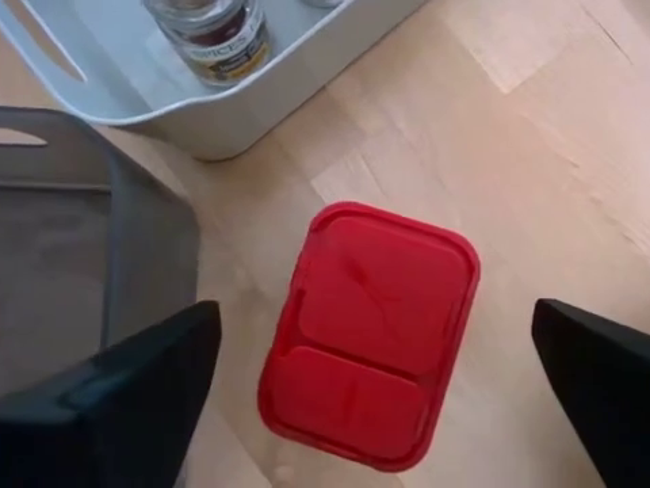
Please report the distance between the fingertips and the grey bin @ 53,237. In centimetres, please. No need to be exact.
Around 17 cm
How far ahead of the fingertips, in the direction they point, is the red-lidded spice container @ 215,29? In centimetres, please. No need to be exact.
Around 8 cm
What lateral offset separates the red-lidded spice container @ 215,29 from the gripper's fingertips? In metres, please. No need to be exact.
Left 0.05 m
